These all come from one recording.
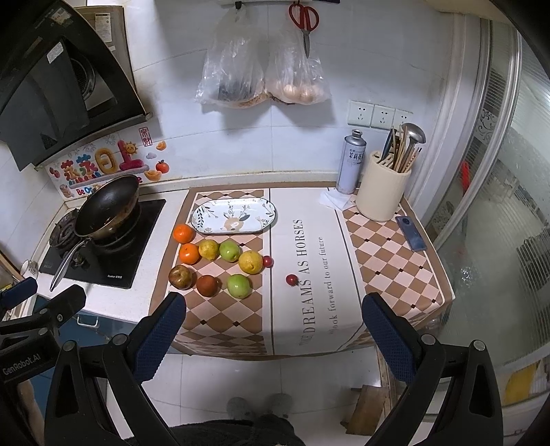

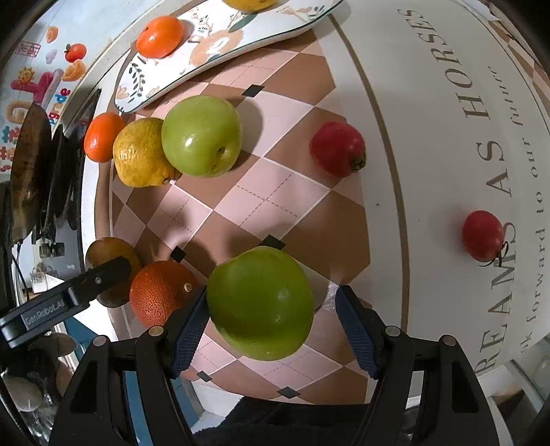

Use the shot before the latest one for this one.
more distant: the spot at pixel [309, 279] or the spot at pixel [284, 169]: the spot at pixel [284, 169]
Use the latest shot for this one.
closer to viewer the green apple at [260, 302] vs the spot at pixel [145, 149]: the green apple at [260, 302]
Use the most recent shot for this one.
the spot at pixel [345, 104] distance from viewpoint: 11.5 cm
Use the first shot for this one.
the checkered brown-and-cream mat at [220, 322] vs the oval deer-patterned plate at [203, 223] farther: the oval deer-patterned plate
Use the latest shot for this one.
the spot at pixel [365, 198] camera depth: 11.5 cm
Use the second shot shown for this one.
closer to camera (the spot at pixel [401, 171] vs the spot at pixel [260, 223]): the spot at pixel [401, 171]
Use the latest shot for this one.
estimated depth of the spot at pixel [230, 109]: 10.8 cm
